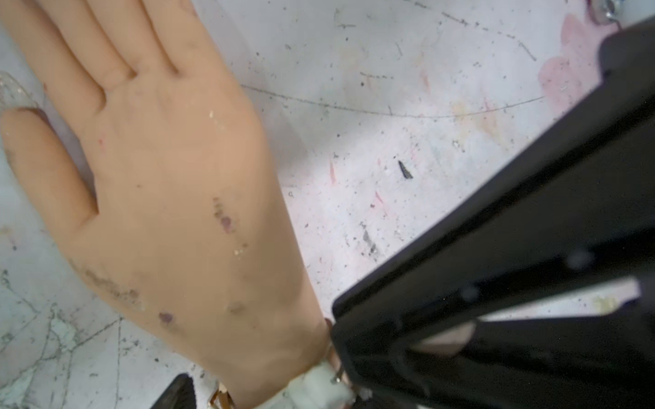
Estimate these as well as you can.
Of the two, the surface at x=325, y=106 and the surface at x=226, y=43, which one is farther back? The surface at x=325, y=106
Of the two, the surface at x=21, y=260 and the surface at x=290, y=29, which one is farther back? The surface at x=290, y=29
Of the two, the surface at x=89, y=407 and the surface at x=232, y=9, which one is farther back? The surface at x=232, y=9
Check: the surface at x=321, y=170 nearer than 4 inches to camera? (Y/N) N
Now find how far the surface at x=290, y=29 is from the surface at x=325, y=106. Roughly 1.5 inches
what's the real distance the surface at x=226, y=43 to the surface at x=89, y=407 Roughly 6.2 inches
